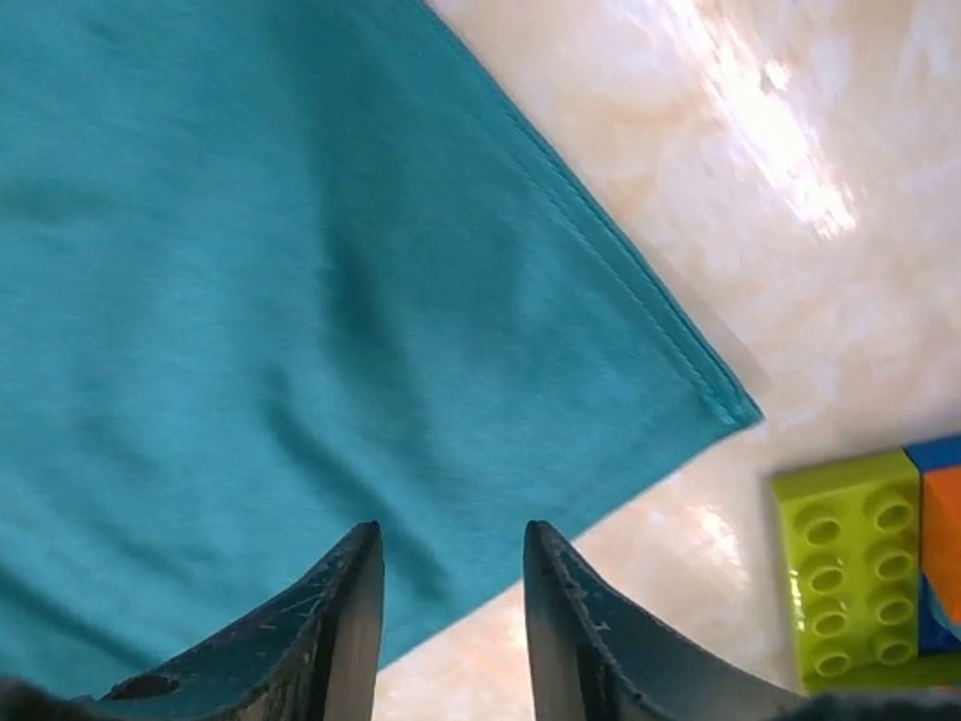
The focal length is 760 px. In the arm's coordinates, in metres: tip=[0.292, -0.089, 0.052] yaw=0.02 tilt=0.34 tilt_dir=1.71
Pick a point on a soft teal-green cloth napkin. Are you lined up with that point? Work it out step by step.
Soft teal-green cloth napkin: at (190, 294)
Spot straight below the gripper: (463, 424)
Offset right in the image ≈ -0.061 m
Offset up in the image ≈ 0.032 m
Image right, in the arm's axes = (cos(yaw), sin(yaw)) = (cos(0.02), sin(0.02)) = (1.000, 0.020)
Image up, in the arm's axes = (-sin(yaw), cos(yaw)) = (-0.020, 1.000)
Move = offset right * image right + offset up * image up = -0.061 * (1.000, 0.020) + 0.032 * (-0.020, 1.000) = (-0.062, 0.031) m
Target = tip + move = (0.292, -0.089) + (-0.062, 0.031) = (0.230, -0.058) m
Length of the move = sqrt((-0.062)^2 + 0.031^2) = 0.069 m
Lined up (within 0.02 m)? 0.069 >= 0.02, so no
